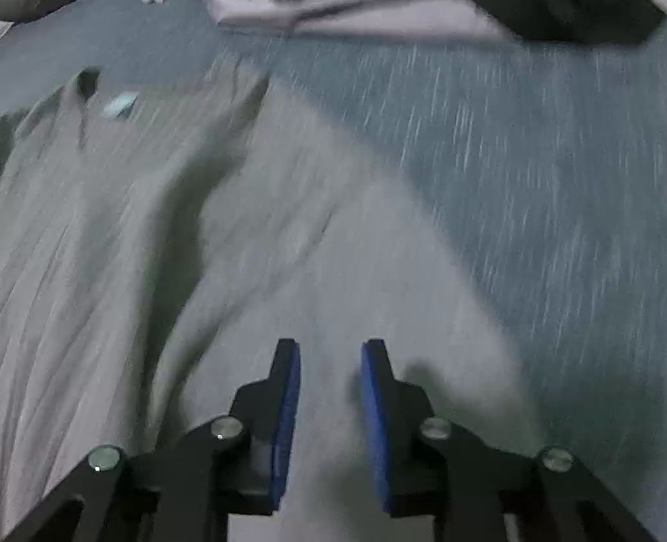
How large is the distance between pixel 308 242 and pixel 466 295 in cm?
7.6

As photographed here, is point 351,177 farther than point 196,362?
Yes

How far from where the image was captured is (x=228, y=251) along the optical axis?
0.197 meters

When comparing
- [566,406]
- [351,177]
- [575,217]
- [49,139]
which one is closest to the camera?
[566,406]

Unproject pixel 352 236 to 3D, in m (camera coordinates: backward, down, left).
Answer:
(-0.185, -0.016, -0.009)

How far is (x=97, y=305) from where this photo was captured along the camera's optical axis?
0.598ft

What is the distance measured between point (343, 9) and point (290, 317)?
0.810 feet

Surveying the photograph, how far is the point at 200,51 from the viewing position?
1.032 ft

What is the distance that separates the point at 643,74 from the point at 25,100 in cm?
68.2

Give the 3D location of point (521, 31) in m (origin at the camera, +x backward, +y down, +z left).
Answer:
(-0.222, -0.165, -0.133)

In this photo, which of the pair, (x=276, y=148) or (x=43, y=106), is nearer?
(x=276, y=148)

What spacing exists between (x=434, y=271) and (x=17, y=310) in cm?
24.6

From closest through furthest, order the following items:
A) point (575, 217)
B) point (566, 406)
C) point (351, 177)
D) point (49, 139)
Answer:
point (566, 406), point (575, 217), point (351, 177), point (49, 139)

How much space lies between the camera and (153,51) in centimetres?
34.0

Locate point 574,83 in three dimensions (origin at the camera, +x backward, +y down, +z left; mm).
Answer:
(-206, -120, -159)

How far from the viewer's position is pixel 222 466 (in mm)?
74

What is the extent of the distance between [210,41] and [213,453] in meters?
0.365

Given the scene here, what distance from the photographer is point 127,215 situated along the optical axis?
223 millimetres

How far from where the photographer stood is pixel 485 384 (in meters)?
0.146

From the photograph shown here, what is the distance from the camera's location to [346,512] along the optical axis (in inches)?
5.27

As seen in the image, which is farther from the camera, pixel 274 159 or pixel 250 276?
pixel 274 159

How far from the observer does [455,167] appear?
7.93 inches
